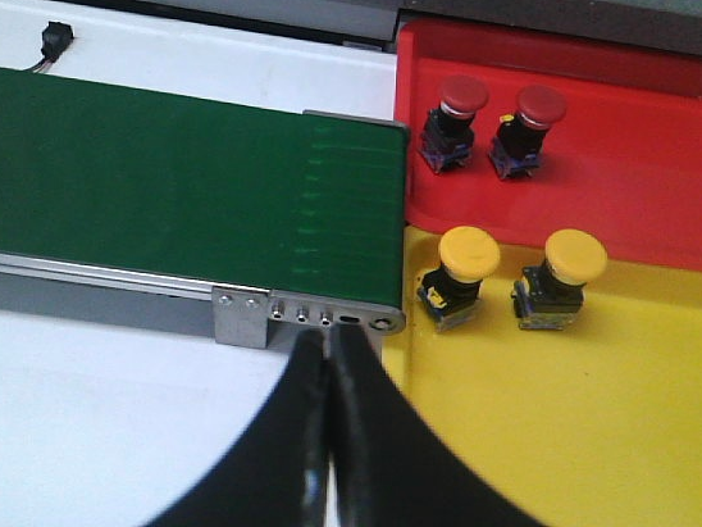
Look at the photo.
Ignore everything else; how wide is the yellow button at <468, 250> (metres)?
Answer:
Around 0.037 m across.
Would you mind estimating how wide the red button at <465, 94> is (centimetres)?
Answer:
Somewhere near 3.5 cm.
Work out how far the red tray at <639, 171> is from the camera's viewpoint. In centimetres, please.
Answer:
54.7 cm, roughly.
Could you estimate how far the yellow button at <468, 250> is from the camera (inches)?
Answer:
The camera is 15.2 in from the yellow button at <468, 250>.
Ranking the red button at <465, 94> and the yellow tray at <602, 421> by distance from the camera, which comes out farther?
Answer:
Probably the red button.
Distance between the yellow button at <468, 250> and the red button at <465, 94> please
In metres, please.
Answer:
Straight line: 0.142 m.
